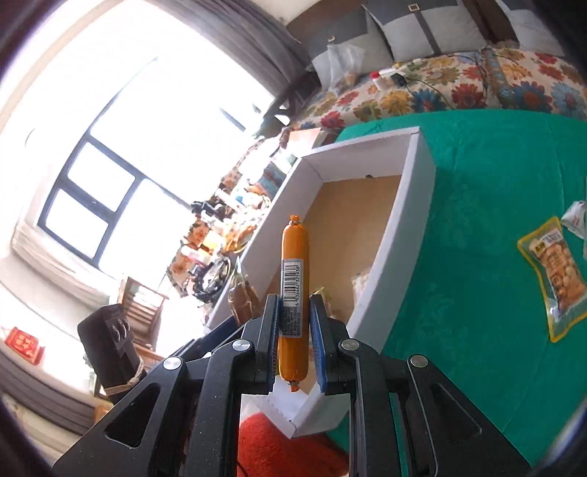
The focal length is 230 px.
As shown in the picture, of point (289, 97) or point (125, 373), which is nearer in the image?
point (125, 373)

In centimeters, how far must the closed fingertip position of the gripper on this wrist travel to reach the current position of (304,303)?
1.7

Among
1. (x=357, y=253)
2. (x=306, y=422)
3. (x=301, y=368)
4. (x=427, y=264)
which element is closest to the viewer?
(x=301, y=368)

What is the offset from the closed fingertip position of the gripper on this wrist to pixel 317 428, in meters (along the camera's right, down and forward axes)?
(0.035, 0.206, 0.093)

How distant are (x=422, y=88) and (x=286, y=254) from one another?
36.84 inches

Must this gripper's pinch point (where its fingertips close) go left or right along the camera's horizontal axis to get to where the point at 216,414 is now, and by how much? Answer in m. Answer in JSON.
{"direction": "left", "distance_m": 0.020}

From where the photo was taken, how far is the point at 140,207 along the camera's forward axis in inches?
100.20

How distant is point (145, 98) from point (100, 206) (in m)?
1.590

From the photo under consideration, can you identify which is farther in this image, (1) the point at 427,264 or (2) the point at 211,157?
(2) the point at 211,157

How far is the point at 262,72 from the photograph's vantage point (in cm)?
136.3

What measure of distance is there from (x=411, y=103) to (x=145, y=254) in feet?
10.708

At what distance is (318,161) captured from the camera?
1.745ft

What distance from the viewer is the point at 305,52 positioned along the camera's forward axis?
1294 millimetres

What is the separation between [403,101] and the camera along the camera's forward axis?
68.3 cm

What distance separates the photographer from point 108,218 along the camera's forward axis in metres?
2.283

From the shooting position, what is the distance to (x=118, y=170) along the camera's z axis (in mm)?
2246

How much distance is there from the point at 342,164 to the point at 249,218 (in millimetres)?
400

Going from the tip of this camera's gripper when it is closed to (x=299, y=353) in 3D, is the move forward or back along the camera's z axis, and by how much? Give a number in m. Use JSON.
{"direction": "back", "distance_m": 0.023}

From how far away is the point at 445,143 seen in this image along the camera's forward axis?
1.212 feet

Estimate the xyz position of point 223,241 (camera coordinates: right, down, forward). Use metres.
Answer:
(-0.250, -0.004, 0.830)

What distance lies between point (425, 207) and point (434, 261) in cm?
9.3

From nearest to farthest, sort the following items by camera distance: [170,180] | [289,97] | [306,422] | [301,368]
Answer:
[301,368]
[306,422]
[289,97]
[170,180]

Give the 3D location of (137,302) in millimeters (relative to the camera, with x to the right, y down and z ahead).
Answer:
(-1884, 728, 2254)

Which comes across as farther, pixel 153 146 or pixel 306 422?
pixel 153 146

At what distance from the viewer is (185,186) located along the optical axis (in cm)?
287.3

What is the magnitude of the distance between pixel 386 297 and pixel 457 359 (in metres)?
0.137

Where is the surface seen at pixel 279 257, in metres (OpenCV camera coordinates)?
(-0.025, 0.034, 0.535)
